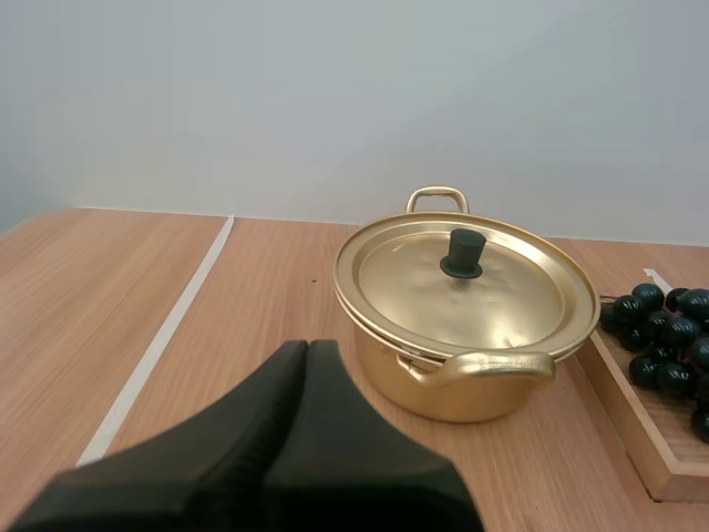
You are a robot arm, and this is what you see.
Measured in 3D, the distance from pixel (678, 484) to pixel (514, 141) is 32.9 cm.
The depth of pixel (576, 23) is 38.8 cm.
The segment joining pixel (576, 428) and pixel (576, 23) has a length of 34.8 cm.
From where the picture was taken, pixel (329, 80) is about 41.9 cm away.
